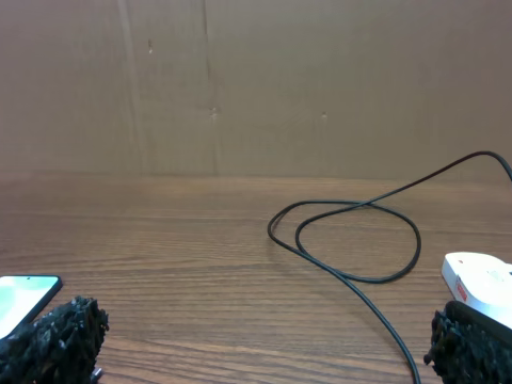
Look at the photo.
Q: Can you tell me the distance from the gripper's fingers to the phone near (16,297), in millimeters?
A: 379
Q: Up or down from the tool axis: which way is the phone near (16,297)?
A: down
